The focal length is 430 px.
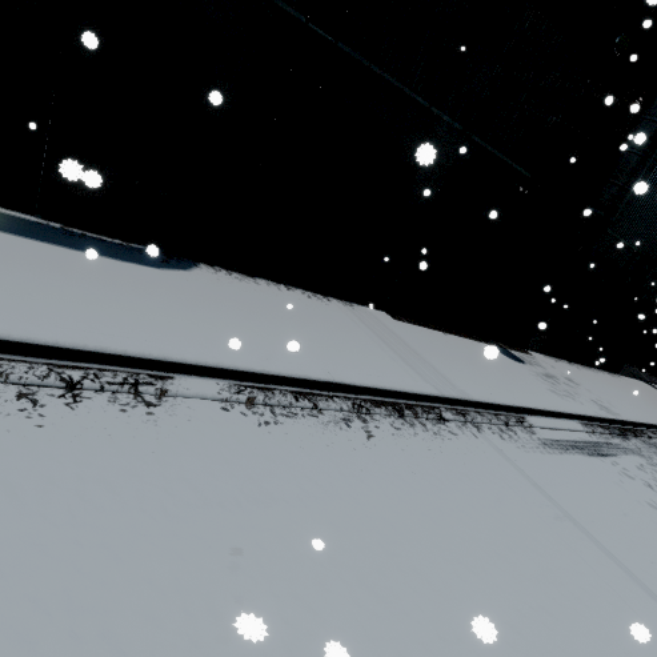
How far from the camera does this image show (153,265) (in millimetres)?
7966

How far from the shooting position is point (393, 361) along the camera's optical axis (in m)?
8.30

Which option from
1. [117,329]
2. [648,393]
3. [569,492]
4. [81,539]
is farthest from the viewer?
[648,393]

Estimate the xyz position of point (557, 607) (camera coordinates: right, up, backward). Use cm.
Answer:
(237, -288, -410)

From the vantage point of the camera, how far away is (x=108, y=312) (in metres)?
5.64

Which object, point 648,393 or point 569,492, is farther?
point 648,393

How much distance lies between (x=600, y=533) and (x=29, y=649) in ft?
21.9

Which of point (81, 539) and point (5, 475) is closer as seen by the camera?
point (81, 539)

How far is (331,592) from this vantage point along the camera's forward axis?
10.8 feet

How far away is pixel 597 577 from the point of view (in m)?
4.80

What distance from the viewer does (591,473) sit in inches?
304

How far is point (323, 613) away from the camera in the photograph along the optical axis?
310cm

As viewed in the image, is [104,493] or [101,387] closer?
[104,493]

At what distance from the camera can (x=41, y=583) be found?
2647 mm

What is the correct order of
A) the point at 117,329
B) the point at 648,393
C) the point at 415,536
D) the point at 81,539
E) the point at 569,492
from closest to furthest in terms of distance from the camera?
the point at 81,539 → the point at 415,536 → the point at 117,329 → the point at 569,492 → the point at 648,393

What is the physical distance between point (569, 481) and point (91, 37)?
8466mm

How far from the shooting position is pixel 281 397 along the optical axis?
5730 millimetres

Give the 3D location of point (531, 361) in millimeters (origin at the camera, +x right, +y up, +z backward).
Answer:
(6858, -1175, -13967)

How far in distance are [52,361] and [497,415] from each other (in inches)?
297

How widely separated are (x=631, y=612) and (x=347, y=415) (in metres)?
4.05

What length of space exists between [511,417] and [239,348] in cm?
597

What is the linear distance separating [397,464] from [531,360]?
10668 millimetres

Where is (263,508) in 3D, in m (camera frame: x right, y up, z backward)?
(-0.59, -1.67, -3.86)
